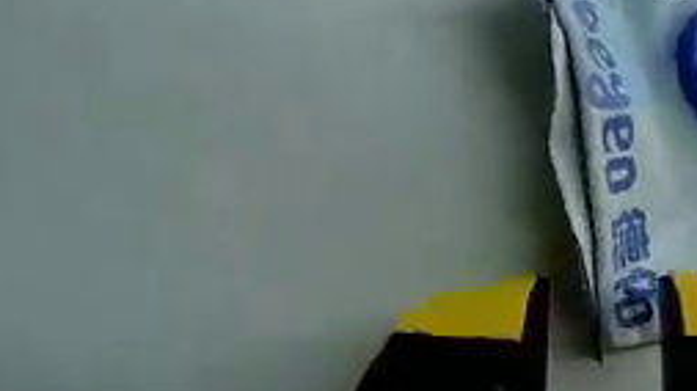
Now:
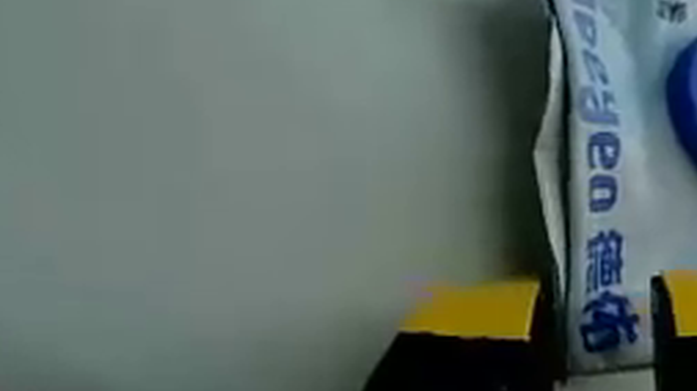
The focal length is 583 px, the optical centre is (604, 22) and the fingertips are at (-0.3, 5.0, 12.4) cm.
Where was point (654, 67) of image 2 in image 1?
[660, 44]
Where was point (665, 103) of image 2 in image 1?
[675, 77]
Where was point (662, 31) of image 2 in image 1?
[664, 7]
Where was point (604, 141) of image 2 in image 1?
[618, 124]
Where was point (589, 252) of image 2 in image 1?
[613, 232]
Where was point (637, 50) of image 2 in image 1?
[641, 30]
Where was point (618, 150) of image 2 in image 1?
[632, 130]
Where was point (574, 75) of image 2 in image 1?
[579, 64]
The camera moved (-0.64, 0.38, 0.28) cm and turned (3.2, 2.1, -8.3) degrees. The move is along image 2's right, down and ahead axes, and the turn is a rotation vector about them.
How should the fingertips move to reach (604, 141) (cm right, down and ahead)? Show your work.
Match in image 1: (618, 124)
Lens distortion: small
With the camera's turn undone = (618, 124) rotated by (-3.2, -2.1, 8.3) degrees = (579, 157)
Shift in x = 579 - 604 = -25 px
Pixels from centre = 579 - 604 = -25 px
Depth = (focal length × move right - pixels from centre × move ahead) / shift = (583 × (-0.64) - (-25) × 0.28) / (-25) = (-373.12 - (-7)) / (-25) = -366.12 / (-25) = 14.6 cm
Right of the camera = (x - centre x) × depth / focal length = (604 - 604) × 14.6 / 583 = 0.0 cm
Down from the camera = (y - centre y) × depth / focal length = (141 - 22) × 14.6 / 583 = 3.0 cm
Offset = (right, down, depth) - fingertips = (0.0, 3.0, 14.6) - (-0.3, 5.0, 12.4) = (0.3, -2.0, 2.2) cm
Is that point where the fingertips would close? no
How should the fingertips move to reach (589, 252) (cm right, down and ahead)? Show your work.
Match in image 1: (613, 232)
Lens distortion: small
With the camera's turn undone = (613, 232) rotated by (-3.2, -2.1, 8.3) degrees = (558, 267)
Shift in x = 558 - 589 = -31 px
Pixels from centre = 558 - 604 = -46 px
Depth = (focal length × move right - pixels from centre × move ahead) / shift = (583 × (-0.64) - (-46) × 0.28) / (-31) = (-373.12 - (-12.88)) / (-31) = -360.24 / (-31) = 11.6 cm
Right of the camera ≈ -0.3 cm
Down from the camera ≈ 4.8 cm
Offset = (right, down, depth) - fingertips = (-0.3, 4.8, 11.6) - (-0.3, 5.0, 12.4) = (0.0, -0.2, -0.8) cm
Is that point where the fingertips would close? yes
